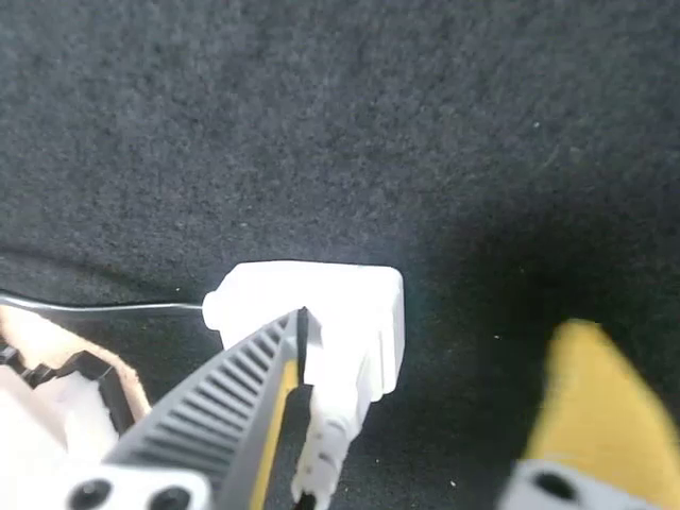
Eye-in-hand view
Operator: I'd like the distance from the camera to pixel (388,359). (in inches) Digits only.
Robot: 4.7
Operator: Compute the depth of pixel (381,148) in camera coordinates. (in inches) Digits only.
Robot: 4.2
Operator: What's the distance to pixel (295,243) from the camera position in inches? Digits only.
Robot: 4.9
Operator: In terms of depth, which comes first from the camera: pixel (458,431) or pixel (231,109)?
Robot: pixel (231,109)
